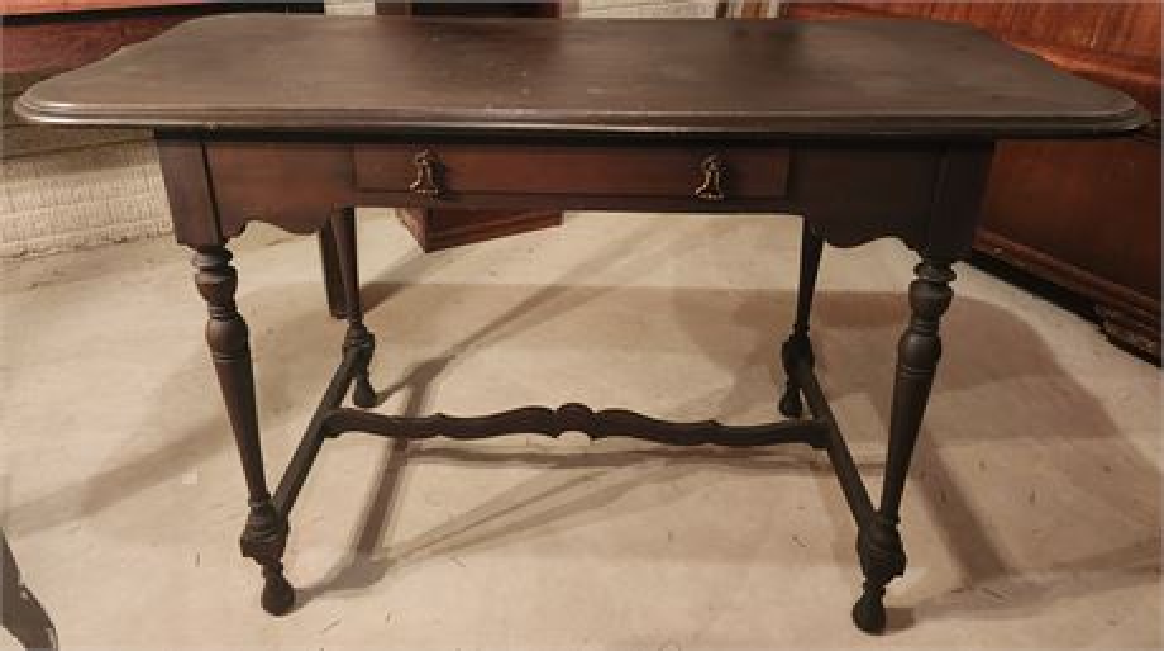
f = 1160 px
> Give me the depth of the drawer front. I need it in m.
1.32 m
> Tell me the distance from the viewpoint to the wooden table at <580, 153>. I need it in m.
1.31 m
> Estimate the distance between the camera and the dark wood tabletop. I need it in m.
1.38 m
> Relative to the camera, is pixel <1091, 426> farther off than the turned table leg at <902, 436>? Yes or no?
yes
> What distance separates pixel <170, 1> from the camera? I need it in m.
1.97 m
> What's the distance to pixel <1142, 480> from the camera position? I need it in m.
1.93 m
